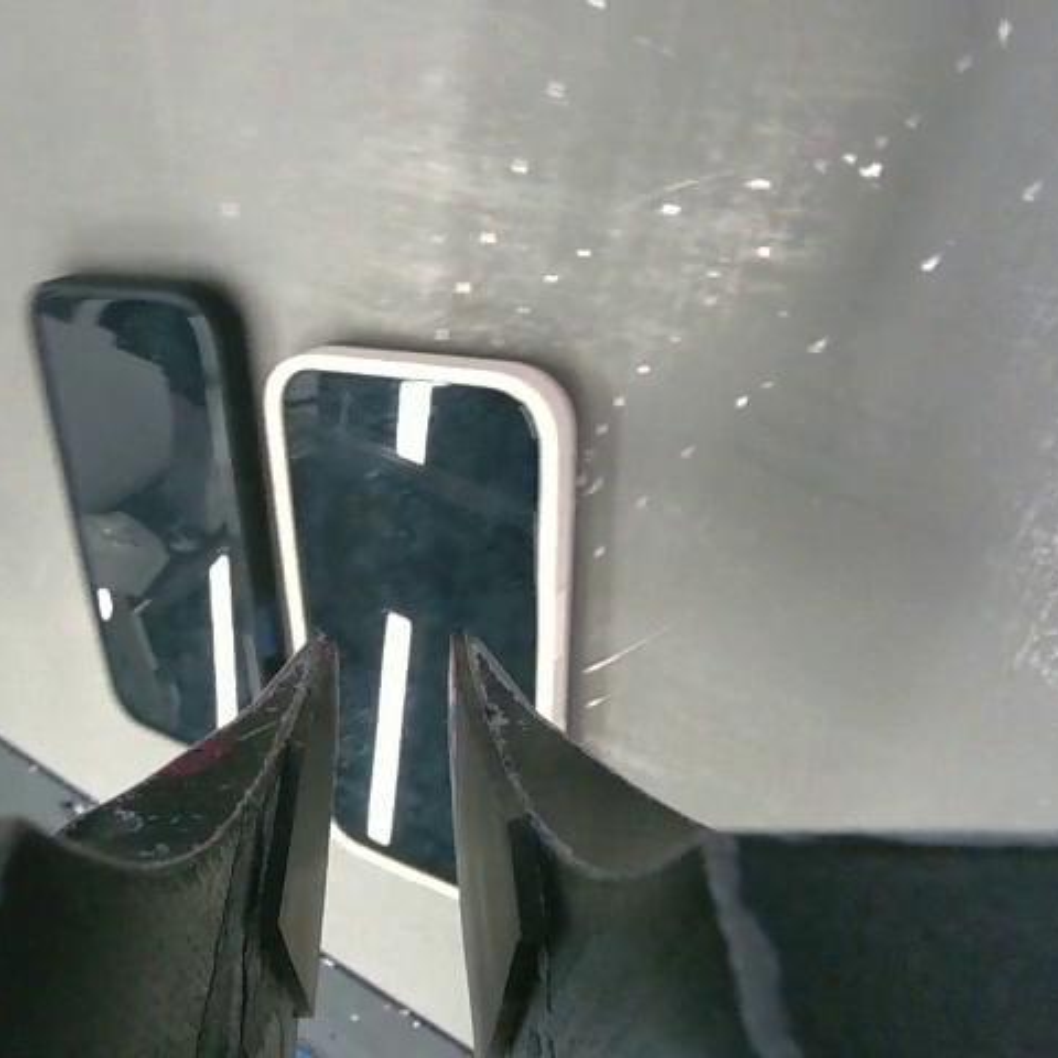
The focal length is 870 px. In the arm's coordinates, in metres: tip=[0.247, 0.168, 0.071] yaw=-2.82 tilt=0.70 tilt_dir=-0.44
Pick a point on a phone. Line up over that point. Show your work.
Phone: pixel (419, 468)
Where the gripper would land: (518, 550)
Error right in the picture ≈ -0.025 m
Error up in the picture ≈ 0.014 m
Picture right, in the arm's axes = (cos(yaw), sin(yaw)) = (cos(-2.82), sin(-2.82)) = (-0.949, -0.316)
Picture up, in the arm's axes = (-sin(yaw), cos(yaw)) = (0.316, -0.949)
Move = error right · picture right + error up · picture up = -0.025 · (-0.949, -0.316) + 0.014 · (0.316, -0.949) = (0.028, -0.005) m
New position = tip + move = (0.247, 0.168) + (0.028, -0.005) = (0.275, 0.163) m
Length of the move = √(0.028² + (-0.005)²) = 0.028 m
Lined up already (within 0.02 m)? 0.028 ≥ 0.02, so no
